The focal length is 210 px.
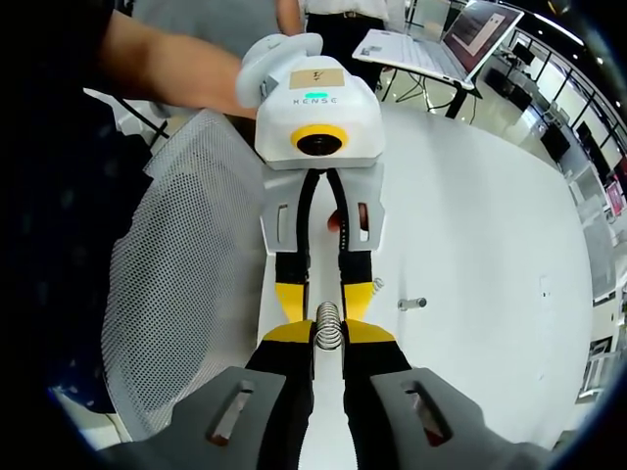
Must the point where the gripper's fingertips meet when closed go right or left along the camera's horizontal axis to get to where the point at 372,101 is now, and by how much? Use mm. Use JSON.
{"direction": "right", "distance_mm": 19}

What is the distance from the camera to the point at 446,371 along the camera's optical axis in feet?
0.70

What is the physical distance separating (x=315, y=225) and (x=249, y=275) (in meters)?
0.13

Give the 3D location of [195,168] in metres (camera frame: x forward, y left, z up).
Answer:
(0.197, 0.143, 0.072)

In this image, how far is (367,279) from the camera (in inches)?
5.58

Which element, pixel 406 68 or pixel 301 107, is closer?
pixel 301 107

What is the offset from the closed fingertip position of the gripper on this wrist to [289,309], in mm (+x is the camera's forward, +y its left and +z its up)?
(20, 28, 4)

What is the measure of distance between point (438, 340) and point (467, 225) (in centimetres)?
21.0

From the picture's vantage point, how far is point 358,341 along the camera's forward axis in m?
0.08

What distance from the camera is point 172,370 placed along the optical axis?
0.485ft

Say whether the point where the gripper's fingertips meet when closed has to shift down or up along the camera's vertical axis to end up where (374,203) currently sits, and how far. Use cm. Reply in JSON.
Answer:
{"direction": "up", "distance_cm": 8.2}

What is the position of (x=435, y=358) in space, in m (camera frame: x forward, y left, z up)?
(0.224, -0.163, -0.181)

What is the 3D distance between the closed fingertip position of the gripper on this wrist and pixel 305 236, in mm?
66

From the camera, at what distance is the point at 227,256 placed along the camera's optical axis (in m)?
0.26

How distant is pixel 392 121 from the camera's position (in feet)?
1.38

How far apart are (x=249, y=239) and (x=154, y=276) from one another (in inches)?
6.19

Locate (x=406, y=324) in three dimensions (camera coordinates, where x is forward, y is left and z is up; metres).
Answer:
(0.248, -0.116, -0.126)

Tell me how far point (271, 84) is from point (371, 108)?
49 mm

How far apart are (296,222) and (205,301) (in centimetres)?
17.8

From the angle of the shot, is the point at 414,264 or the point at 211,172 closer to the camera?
the point at 211,172

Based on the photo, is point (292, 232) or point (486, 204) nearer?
point (292, 232)

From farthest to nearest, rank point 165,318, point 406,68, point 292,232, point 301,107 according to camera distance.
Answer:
point 406,68 → point 165,318 → point 292,232 → point 301,107

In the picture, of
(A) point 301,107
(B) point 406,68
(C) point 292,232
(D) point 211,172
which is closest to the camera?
(A) point 301,107

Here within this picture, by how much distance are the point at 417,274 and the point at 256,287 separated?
0.24 meters

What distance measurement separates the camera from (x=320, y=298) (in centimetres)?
26.4

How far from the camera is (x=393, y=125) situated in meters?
0.41

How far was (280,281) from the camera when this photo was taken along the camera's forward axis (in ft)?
0.48
